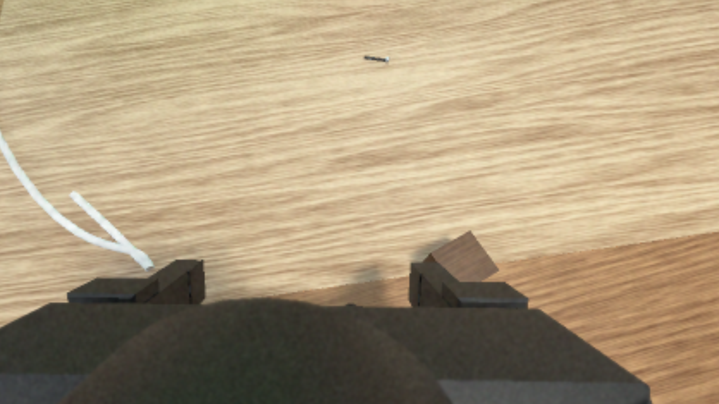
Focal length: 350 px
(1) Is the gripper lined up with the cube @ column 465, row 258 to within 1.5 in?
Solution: no
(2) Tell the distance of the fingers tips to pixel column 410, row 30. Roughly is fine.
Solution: 25 cm
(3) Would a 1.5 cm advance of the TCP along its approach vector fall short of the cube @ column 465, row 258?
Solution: yes
